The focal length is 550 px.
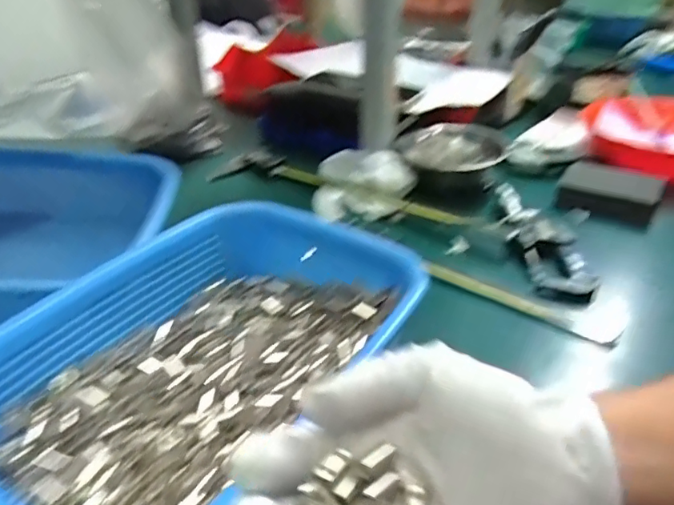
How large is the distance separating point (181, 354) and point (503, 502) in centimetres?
26.7

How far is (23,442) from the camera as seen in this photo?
311mm

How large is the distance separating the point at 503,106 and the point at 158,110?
0.535m

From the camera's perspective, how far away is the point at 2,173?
1.834ft

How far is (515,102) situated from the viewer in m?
0.904

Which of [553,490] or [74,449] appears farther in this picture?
[74,449]

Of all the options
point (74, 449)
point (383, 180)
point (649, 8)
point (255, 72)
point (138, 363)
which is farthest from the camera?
point (649, 8)

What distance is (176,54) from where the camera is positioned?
761 mm

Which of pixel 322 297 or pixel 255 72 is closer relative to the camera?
pixel 322 297

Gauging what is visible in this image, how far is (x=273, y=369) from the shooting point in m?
0.380

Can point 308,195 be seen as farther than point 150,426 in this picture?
Yes

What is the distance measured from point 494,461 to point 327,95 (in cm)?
59.8

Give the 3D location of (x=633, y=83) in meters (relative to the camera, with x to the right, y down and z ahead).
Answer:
(0.529, -0.302, 0.993)

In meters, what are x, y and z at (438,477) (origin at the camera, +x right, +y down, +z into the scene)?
(0.037, 0.083, 0.203)

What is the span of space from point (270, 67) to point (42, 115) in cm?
38.6

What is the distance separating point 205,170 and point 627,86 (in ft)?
2.408

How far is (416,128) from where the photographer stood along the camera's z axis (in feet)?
2.351

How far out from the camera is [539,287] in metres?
0.493

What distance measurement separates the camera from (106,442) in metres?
0.316

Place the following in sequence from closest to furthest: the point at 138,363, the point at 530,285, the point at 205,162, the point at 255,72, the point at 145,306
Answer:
the point at 138,363 < the point at 145,306 < the point at 530,285 < the point at 205,162 < the point at 255,72

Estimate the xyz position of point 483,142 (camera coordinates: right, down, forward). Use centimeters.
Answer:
(18.6, -13.9, 70.2)

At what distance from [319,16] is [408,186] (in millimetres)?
583

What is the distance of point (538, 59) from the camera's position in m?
0.920
